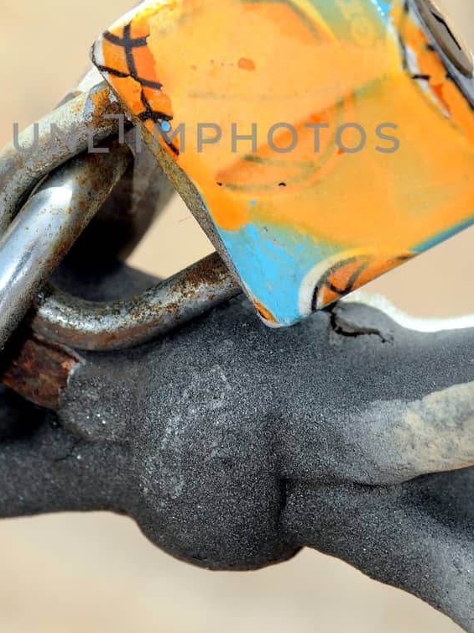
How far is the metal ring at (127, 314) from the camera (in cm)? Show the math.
Edge pixels: (31, 329), (239, 287)
Real span ≈ 2.5 cm
Apparent span = √((239 - 31)² + (329 - 287)²) = 212 px
Focal length ≈ 4050 px
Depth = focal length × real span / apparent span = 4050 × 2.5 / 212 = 47.8 cm
